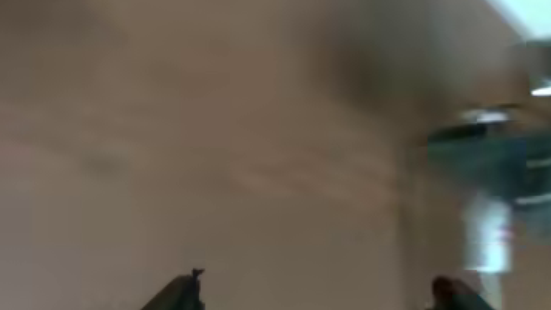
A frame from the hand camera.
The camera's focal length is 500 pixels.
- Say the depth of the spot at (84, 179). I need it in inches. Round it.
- Its depth is about 11 in.
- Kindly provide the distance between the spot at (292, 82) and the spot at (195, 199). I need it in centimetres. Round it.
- Straight line: 13 cm.
